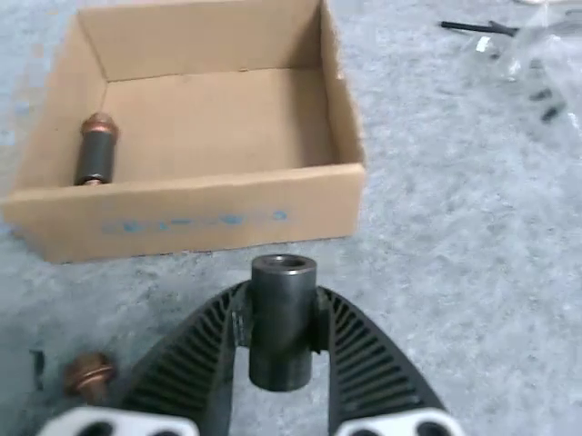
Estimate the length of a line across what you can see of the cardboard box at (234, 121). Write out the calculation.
Physical size ≈ 15.1 cm
Edge pixels: (30, 138), (354, 112)
Size in pixels = √((354 - 30)² + (138 - 112)²) = 325 px
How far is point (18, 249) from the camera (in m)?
0.204
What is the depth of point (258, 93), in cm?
27.3
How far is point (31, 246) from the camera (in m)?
0.205
